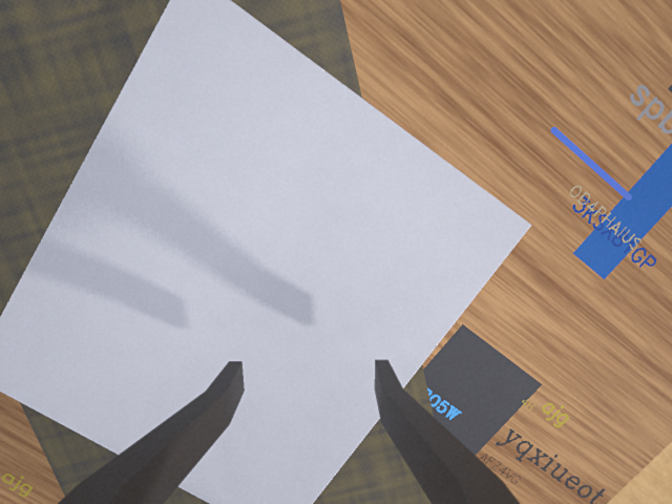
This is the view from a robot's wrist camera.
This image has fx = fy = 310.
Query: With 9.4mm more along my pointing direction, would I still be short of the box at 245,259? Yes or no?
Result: Yes
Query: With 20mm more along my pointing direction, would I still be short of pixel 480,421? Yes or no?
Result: Yes
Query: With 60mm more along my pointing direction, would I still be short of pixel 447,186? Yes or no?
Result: No
